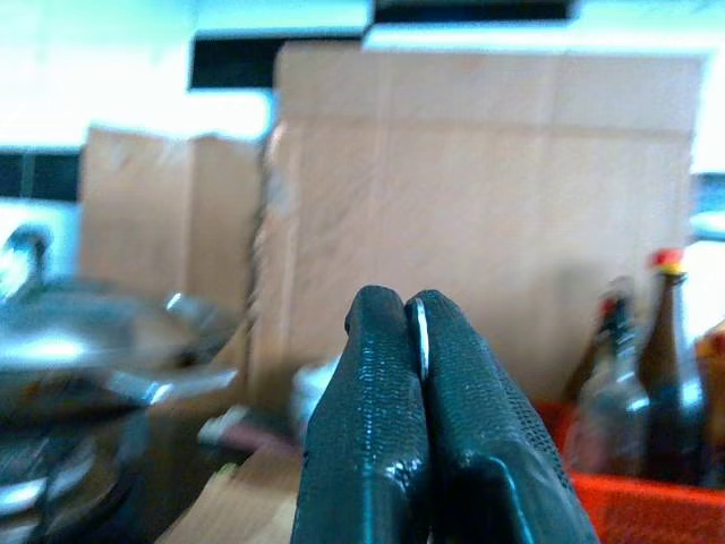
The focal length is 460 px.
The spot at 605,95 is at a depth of 57.7 centimeters.
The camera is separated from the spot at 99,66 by 82.7 centimeters.
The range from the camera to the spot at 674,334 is 42.5 centimeters.
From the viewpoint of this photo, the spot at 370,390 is 6.2 centimeters away.
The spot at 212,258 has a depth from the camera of 66.5 centimeters.
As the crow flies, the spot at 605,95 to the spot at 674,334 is 31.7 centimeters.
